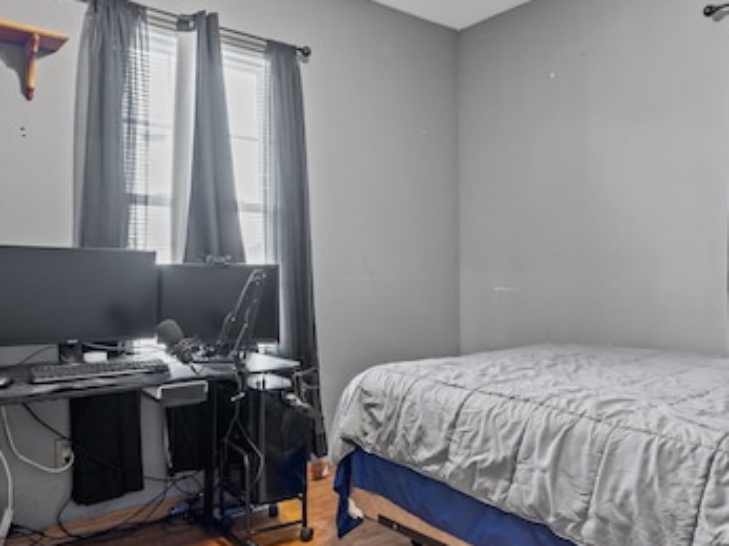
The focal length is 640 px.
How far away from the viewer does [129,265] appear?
2755 mm

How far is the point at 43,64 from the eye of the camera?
109 inches

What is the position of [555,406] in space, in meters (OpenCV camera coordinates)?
(0.57, 0.39, 1.85)

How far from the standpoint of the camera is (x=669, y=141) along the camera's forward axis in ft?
10.6

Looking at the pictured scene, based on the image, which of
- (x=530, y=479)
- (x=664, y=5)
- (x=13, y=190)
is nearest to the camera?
(x=530, y=479)

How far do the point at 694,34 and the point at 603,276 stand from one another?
1.31 meters

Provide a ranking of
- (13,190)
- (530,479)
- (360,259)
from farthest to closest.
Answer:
(360,259)
(13,190)
(530,479)

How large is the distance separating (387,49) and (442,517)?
2.94 meters

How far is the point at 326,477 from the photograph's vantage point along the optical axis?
352cm

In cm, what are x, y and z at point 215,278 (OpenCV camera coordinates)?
(-68, 3, 300)

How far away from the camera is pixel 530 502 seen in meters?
1.79

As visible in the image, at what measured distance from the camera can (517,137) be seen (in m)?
4.03

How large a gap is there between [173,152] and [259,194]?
0.50 meters

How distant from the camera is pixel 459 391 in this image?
2151 millimetres

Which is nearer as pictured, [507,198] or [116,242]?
[116,242]

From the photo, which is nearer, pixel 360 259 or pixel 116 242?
pixel 116 242

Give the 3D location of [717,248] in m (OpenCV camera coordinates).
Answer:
(1.73, -0.12, 3.04)

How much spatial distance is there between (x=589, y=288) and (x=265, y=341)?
1845mm

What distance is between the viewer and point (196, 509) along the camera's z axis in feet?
9.87

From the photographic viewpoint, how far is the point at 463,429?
2046mm

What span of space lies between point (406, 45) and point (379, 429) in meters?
2.73

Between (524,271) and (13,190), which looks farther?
(524,271)

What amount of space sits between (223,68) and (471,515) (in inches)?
97.5
